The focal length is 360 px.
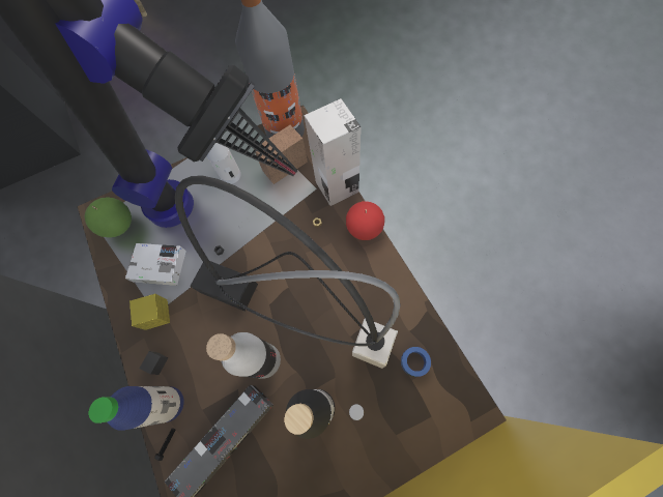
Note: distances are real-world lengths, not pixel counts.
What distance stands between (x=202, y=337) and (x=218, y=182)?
368 millimetres

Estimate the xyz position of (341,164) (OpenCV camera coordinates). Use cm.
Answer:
(1.7, -14.7, 62.8)

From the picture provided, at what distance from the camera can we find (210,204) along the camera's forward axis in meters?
0.760

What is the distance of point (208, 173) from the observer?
0.788 metres

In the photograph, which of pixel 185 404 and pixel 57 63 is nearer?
pixel 57 63

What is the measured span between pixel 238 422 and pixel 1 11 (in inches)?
22.35

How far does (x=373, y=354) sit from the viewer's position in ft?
1.816

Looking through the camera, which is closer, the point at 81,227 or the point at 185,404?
the point at 185,404

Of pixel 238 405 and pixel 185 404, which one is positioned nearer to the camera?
pixel 238 405

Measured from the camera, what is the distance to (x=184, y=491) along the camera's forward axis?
1.775 ft

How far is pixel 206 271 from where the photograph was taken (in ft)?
2.133

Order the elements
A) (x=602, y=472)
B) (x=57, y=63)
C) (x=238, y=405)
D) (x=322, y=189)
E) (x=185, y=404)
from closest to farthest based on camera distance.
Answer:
(x=602, y=472)
(x=57, y=63)
(x=238, y=405)
(x=185, y=404)
(x=322, y=189)

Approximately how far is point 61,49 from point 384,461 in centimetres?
68.0

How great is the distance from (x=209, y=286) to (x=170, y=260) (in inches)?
4.44

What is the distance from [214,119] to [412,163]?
122.7cm

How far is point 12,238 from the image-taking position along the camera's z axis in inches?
59.52

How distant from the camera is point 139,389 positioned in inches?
20.23

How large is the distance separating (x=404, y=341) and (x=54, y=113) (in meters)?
1.820

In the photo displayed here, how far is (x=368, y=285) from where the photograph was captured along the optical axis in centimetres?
67.9

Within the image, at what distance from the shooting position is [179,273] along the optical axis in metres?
0.704

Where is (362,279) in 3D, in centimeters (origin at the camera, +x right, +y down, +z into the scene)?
(3.2, 3.2, 38.0)

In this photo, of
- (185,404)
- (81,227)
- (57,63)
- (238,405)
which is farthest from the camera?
(81,227)

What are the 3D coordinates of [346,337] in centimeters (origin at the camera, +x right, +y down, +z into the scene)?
(2.7, 15.9, 64.7)
